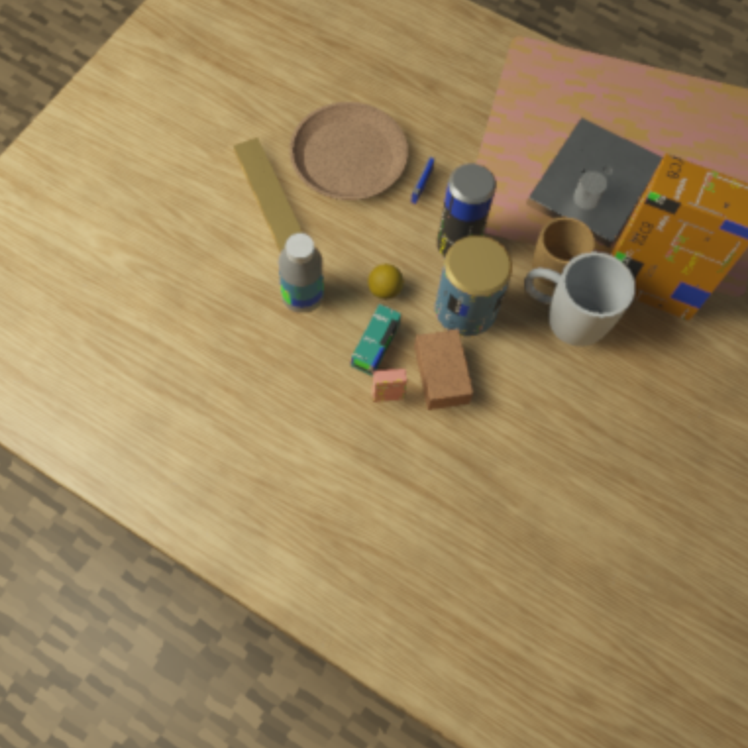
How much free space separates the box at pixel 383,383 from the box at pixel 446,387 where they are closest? 24 mm
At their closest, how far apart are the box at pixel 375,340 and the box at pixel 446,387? 27 mm
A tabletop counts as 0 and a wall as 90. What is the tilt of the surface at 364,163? 0°
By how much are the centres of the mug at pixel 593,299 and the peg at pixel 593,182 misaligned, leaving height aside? 163 mm
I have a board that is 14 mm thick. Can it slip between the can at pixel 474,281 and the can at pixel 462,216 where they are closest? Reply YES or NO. YES
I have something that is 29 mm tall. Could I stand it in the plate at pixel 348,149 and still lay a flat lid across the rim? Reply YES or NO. NO
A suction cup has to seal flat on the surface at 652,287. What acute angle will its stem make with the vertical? 90°
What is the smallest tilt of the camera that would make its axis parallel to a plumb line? 24°
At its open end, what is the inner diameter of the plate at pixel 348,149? 140 mm
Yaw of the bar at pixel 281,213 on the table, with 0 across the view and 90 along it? 67°
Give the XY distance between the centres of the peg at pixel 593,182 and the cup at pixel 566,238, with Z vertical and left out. 100 mm
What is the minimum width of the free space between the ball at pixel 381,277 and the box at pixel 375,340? 13 mm
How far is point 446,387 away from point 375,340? 98 mm
